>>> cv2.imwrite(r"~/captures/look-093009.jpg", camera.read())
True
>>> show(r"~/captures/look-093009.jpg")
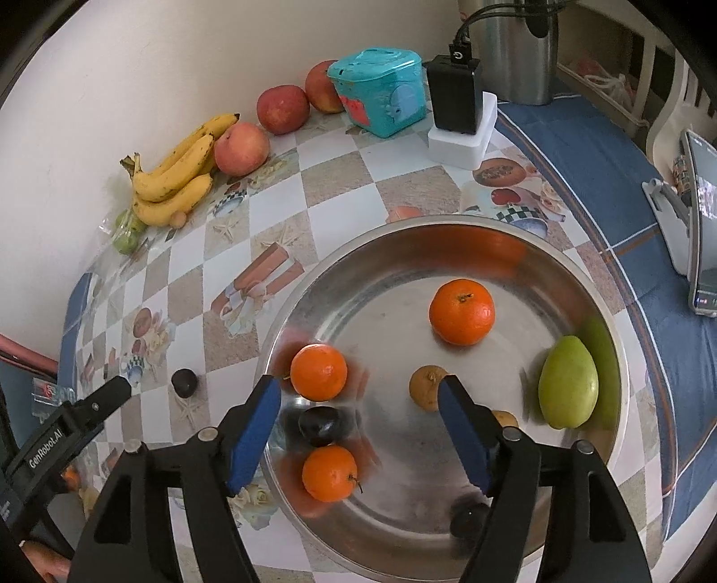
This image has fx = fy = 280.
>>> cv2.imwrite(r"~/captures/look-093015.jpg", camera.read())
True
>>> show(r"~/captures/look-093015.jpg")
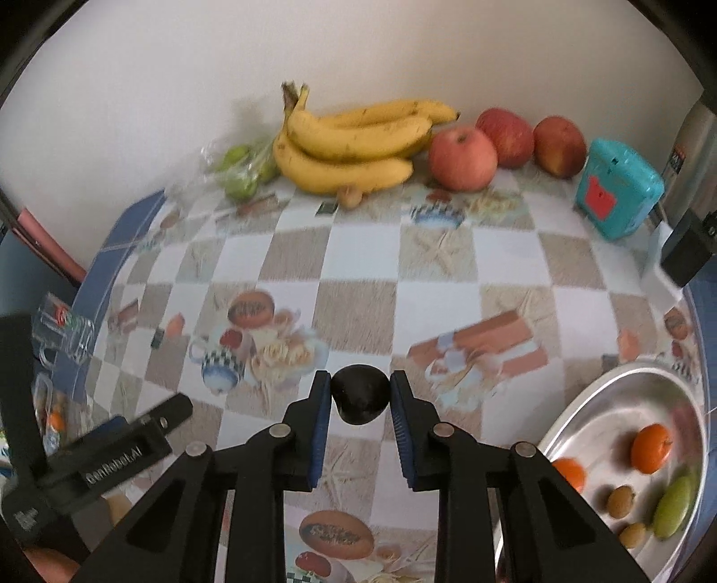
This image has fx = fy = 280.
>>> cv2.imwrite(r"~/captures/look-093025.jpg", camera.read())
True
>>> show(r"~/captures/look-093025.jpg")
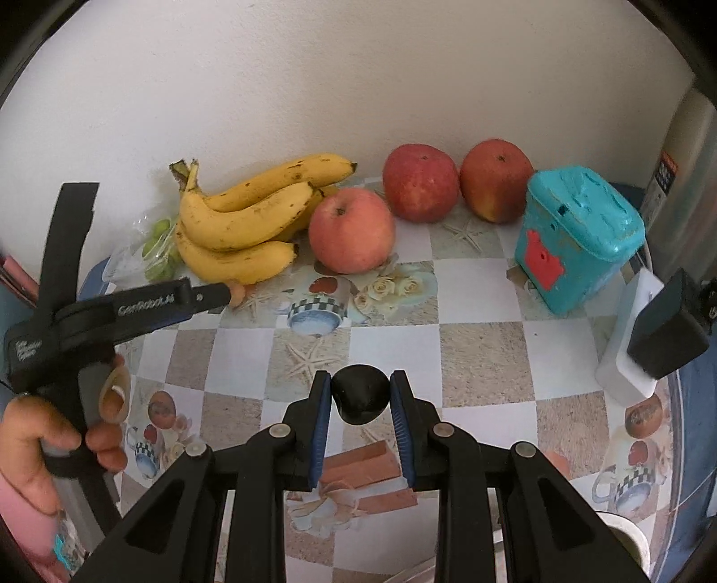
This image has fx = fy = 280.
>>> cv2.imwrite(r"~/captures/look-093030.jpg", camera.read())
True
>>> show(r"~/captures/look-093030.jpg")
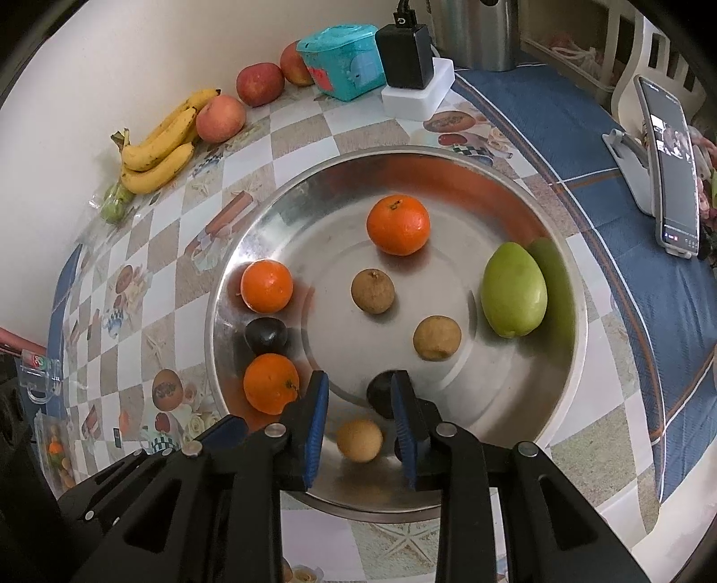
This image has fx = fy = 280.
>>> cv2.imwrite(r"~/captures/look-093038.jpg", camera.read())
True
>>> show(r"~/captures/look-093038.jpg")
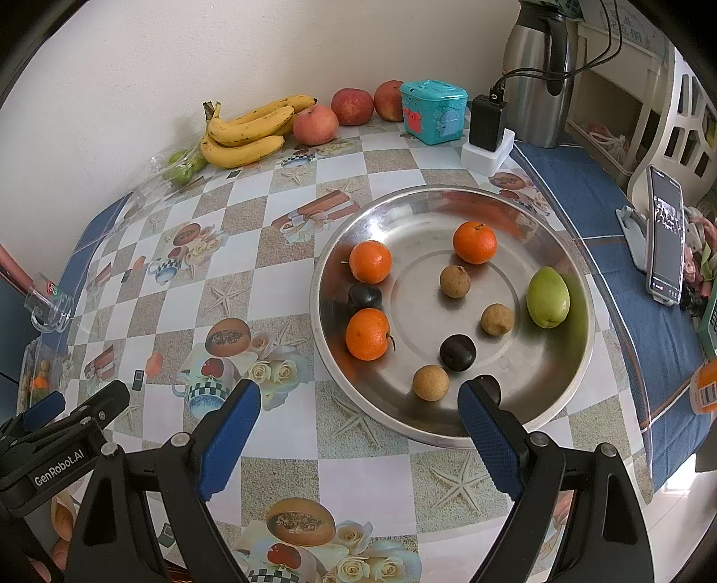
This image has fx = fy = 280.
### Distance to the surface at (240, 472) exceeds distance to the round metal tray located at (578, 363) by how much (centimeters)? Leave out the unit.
2.9

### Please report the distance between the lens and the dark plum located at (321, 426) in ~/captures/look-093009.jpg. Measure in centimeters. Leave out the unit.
15.4

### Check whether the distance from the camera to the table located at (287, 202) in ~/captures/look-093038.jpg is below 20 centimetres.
no

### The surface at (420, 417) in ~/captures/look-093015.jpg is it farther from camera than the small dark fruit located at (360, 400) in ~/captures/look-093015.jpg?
no

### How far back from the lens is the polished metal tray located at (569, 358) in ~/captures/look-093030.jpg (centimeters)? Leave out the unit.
10.8

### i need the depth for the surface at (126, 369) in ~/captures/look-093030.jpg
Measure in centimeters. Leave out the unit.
23.1

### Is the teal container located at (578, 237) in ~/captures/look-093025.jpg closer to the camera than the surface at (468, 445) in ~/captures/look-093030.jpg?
no

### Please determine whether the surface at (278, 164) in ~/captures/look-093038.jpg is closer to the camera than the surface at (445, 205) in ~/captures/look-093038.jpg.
no

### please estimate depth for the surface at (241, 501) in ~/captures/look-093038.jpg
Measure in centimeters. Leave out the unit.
16.5

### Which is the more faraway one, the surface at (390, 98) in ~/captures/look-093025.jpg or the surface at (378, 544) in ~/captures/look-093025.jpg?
surface at (390, 98) in ~/captures/look-093025.jpg

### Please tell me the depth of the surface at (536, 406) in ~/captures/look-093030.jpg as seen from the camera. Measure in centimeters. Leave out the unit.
11.5

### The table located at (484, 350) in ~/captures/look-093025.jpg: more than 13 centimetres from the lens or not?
yes

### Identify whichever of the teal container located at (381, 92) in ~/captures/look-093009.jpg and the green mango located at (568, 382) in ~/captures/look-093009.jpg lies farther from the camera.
teal container

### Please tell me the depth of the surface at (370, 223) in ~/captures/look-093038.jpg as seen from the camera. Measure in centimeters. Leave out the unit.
24.7

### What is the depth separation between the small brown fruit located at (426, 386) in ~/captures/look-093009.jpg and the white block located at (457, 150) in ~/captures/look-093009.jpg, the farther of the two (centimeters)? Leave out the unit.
5.3

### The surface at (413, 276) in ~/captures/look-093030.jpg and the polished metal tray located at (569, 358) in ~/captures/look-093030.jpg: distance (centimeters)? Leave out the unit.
10.9

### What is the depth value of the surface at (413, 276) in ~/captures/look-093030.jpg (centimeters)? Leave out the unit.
17.5

